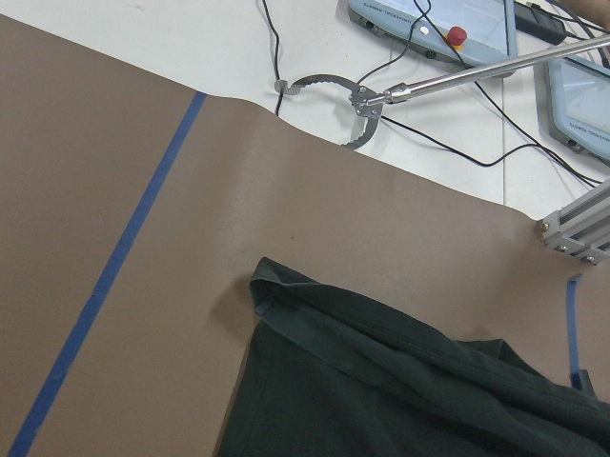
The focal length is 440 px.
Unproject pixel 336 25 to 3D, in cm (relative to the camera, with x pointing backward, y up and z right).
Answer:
(-69.2, 32.2, 4.9)

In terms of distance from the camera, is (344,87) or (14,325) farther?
(344,87)

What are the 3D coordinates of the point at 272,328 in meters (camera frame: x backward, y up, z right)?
(-0.333, -0.074, -0.025)

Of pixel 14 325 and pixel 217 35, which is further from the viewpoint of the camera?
pixel 217 35

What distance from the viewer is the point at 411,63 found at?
703 mm

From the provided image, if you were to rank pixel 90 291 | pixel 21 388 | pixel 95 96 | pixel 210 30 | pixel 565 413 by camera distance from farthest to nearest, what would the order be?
pixel 210 30 → pixel 95 96 → pixel 565 413 → pixel 90 291 → pixel 21 388

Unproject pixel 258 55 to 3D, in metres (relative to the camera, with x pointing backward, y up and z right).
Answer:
(-0.615, 0.243, -0.065)

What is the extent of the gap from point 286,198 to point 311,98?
26.5cm

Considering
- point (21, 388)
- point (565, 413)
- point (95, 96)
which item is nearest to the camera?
point (21, 388)

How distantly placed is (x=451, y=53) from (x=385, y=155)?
0.237 meters

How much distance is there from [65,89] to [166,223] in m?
0.151

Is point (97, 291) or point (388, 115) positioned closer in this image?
point (97, 291)

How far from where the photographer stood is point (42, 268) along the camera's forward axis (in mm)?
306

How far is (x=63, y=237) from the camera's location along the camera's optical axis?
1.049 ft

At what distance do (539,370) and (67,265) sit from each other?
39.2cm

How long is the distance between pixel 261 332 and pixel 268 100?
35.3 cm

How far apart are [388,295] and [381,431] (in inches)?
4.33

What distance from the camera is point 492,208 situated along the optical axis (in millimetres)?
456

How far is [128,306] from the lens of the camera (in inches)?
12.24

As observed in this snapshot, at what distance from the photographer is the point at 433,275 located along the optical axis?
39.9cm

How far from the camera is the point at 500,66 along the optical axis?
654 millimetres

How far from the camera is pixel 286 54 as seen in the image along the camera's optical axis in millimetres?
631

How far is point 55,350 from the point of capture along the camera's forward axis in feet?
0.936
